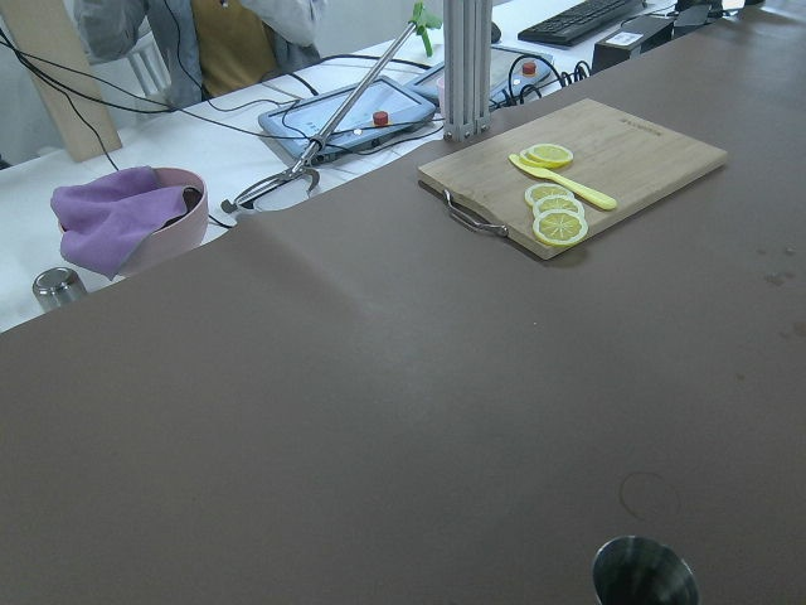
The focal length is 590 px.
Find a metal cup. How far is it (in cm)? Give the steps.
Pixel: (636, 570)
Edges: (592, 570), (690, 570)
Apparent span = 690 - 592 = 98 px
Actual span ≈ 4.5 cm
Depth = focal length × actual span / apparent span = 590 × 4.5 / 98 = 27.1 cm
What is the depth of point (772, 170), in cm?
74.3
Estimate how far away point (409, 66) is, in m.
1.35
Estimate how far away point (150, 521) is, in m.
0.44
